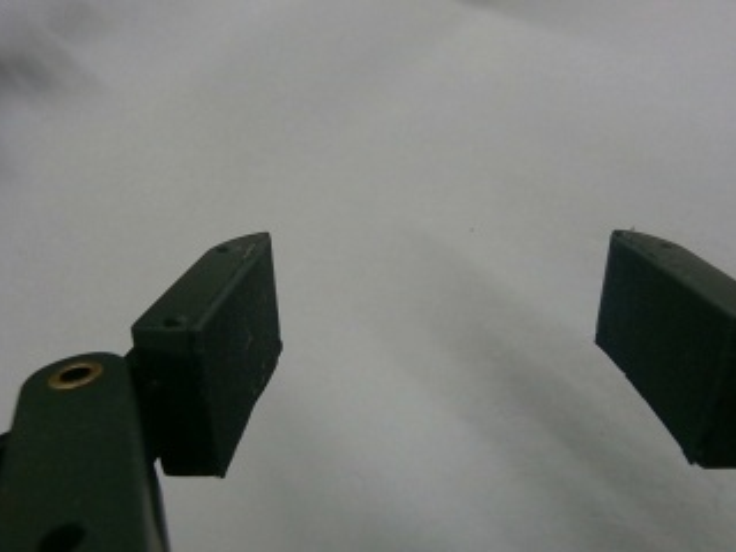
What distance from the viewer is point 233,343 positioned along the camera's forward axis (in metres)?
0.08

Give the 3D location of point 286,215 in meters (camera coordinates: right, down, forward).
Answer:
(-0.032, -0.024, 0.202)

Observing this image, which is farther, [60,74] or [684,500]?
[60,74]

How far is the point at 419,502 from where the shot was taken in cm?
13.3

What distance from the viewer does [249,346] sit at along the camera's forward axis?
9.1 centimetres

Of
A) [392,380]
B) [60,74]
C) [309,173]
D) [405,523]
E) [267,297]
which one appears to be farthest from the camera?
[60,74]

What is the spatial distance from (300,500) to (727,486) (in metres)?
0.11

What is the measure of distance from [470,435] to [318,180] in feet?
0.39

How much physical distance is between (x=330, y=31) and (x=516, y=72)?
105 mm

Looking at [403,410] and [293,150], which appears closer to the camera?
[403,410]

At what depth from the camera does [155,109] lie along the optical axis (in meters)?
0.27

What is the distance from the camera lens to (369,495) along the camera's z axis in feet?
0.45

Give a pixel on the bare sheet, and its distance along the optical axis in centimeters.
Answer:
(435, 127), 20.1 centimeters

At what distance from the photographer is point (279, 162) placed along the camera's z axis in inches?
8.60

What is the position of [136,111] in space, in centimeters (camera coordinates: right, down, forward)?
(-12.1, -8.7, 27.1)

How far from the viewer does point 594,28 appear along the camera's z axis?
20.1cm

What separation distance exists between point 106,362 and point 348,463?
0.288 ft

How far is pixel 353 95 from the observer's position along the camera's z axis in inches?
8.91
